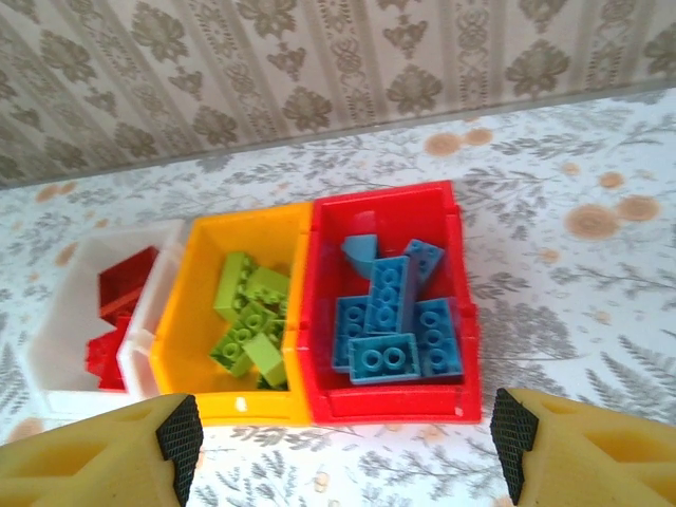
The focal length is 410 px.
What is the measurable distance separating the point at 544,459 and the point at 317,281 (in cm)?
25.4

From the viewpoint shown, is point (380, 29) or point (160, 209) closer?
point (380, 29)

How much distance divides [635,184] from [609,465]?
0.41 meters

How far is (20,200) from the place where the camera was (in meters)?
0.66

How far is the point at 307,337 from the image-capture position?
290 mm

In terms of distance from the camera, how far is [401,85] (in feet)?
1.66

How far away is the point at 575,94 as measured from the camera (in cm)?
48.7

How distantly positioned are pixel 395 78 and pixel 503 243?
0.819ft

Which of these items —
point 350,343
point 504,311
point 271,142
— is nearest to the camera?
point 350,343

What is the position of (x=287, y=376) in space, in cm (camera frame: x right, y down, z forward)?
(-4.2, 9.7, 32.5)

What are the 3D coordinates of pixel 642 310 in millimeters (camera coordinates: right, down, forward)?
(233, 44, 314)

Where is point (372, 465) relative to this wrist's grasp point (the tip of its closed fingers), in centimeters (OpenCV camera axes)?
(2.2, 12.1, 20.9)

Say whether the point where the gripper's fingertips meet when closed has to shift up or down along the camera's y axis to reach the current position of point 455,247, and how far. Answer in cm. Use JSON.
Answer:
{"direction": "up", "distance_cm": 4.0}

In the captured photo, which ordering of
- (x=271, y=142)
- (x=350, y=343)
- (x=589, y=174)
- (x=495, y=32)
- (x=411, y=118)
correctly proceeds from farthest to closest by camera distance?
1. (x=271, y=142)
2. (x=411, y=118)
3. (x=495, y=32)
4. (x=589, y=174)
5. (x=350, y=343)

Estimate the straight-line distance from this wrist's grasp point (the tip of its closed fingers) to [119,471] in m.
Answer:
0.05

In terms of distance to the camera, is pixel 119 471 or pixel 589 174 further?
pixel 589 174

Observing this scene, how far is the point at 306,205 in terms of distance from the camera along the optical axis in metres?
0.36

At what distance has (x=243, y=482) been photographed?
320 millimetres

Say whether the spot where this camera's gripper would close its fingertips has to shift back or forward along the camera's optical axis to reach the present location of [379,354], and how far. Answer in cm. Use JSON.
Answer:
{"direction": "forward", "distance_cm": 20.8}

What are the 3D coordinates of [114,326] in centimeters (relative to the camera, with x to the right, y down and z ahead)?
(-24.3, 7.9, 43.9)

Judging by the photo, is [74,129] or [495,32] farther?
[74,129]

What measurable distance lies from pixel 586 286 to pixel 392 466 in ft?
0.69

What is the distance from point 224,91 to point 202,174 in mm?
114

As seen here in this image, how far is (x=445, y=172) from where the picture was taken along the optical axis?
450mm

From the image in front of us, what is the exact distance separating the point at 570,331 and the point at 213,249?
0.32 metres

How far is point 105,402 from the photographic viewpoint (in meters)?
0.35

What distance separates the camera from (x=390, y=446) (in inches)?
12.08
